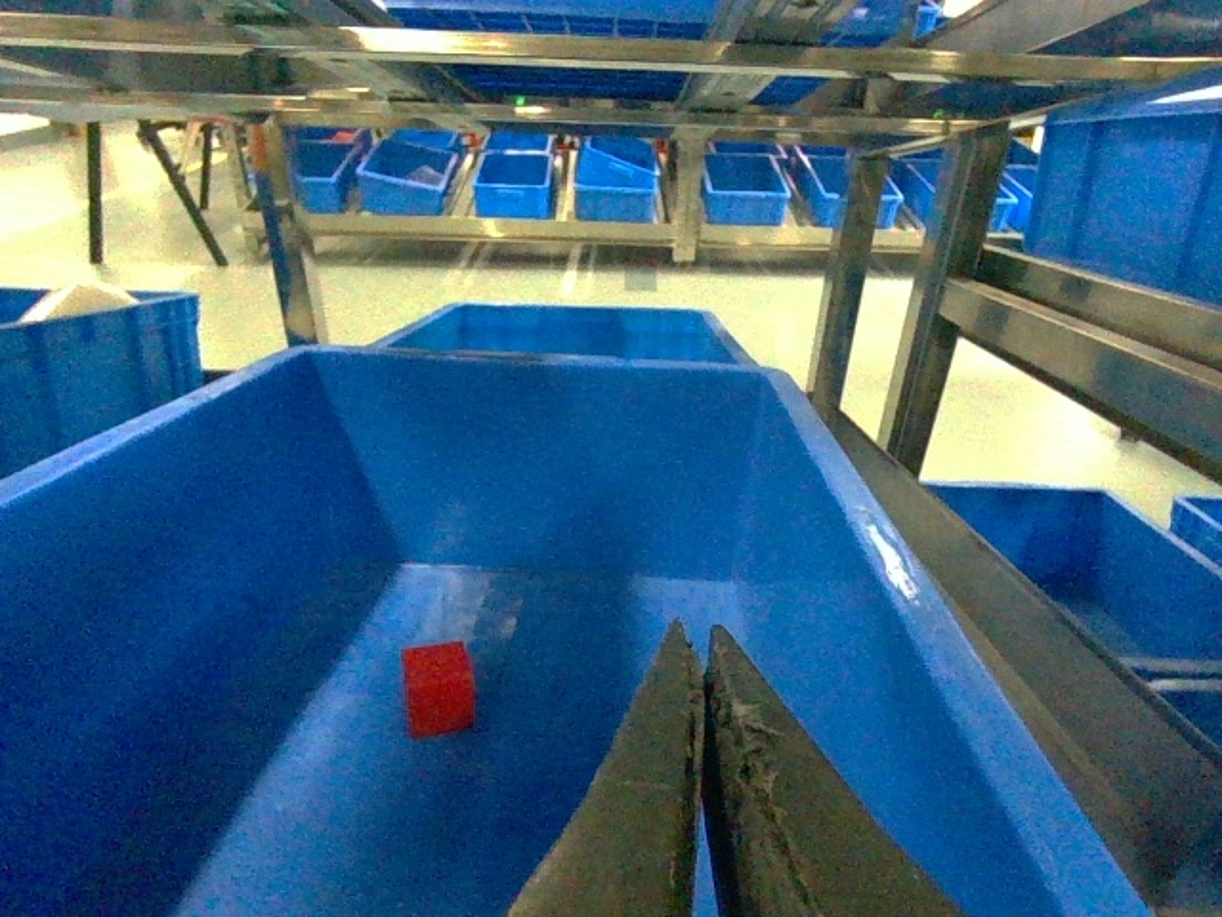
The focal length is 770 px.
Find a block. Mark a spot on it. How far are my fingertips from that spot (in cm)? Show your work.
Where the fingertips would meet: at (695, 653), depth ~ 10.1 cm
Block: at (438, 686), depth ~ 41.1 cm
Ahead = object depth - fingertip depth = 41.1 - 10.1 = 31.0 cm
Right of the fingertips ~ -11.0 cm
Down from the fingertips ~ 8.8 cm
Distance = sqrt(ahead**2 + right**2 + down**2) = sqrt(31.0**2 + (-11.0)**2 + 8.8**2) = 34.1 cm
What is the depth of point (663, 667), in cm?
8.6
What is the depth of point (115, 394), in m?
0.81
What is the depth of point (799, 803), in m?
0.07
